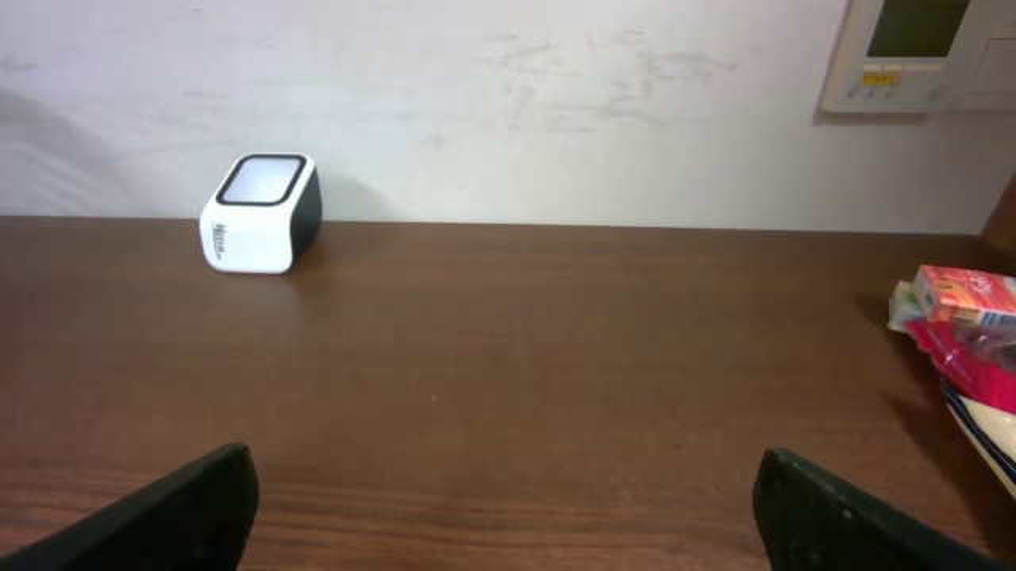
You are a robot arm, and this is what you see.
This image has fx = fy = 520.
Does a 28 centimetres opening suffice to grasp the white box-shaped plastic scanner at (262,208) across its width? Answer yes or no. yes
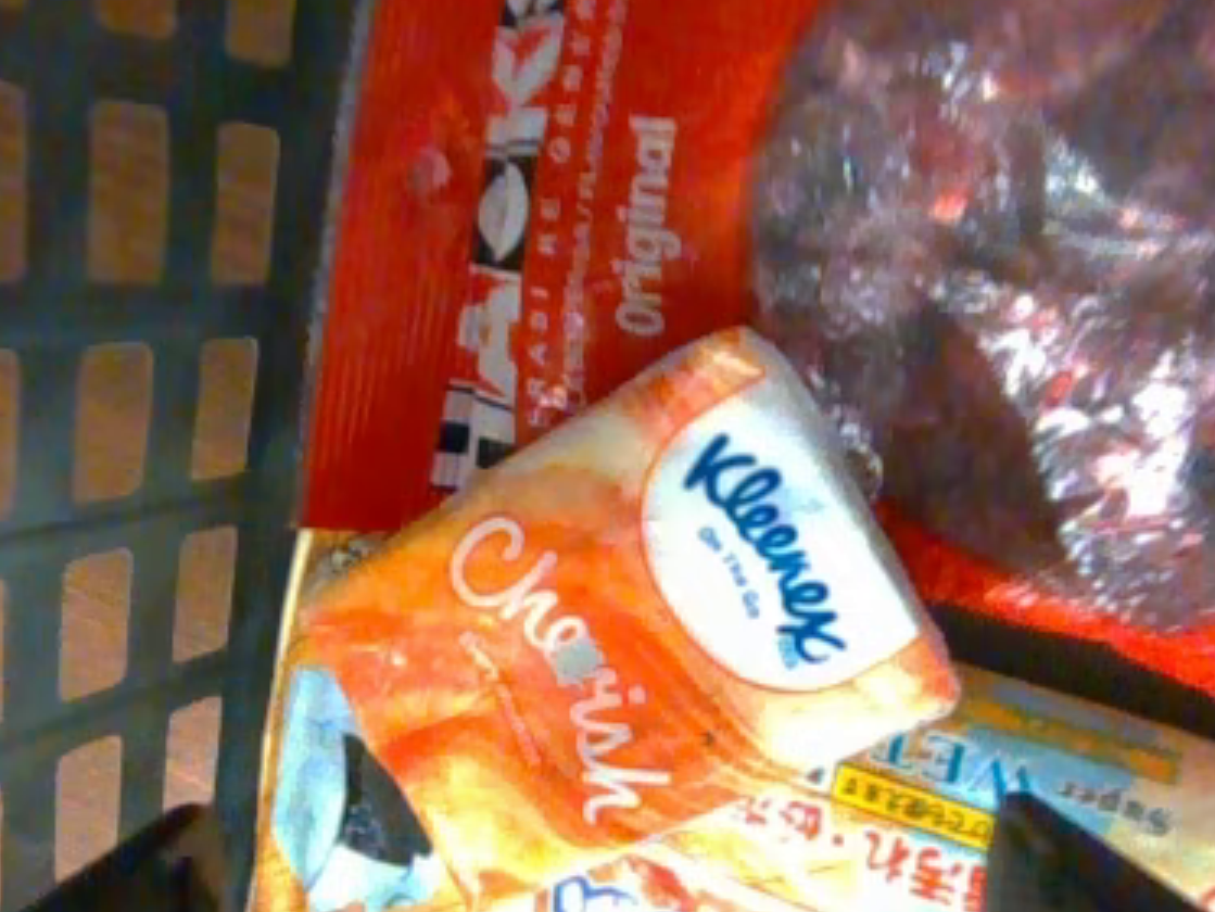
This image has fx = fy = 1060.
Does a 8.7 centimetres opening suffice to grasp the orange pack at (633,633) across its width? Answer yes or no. yes
